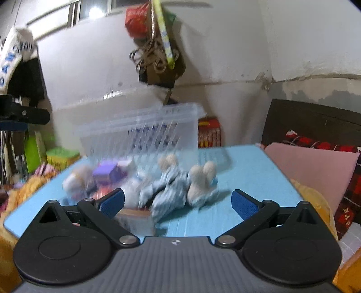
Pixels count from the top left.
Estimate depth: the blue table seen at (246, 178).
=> 29.5 cm
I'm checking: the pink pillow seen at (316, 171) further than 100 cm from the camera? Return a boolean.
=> False
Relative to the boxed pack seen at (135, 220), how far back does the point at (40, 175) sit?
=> 66.8 cm
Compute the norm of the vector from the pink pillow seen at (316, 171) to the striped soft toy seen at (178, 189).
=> 68.4 cm
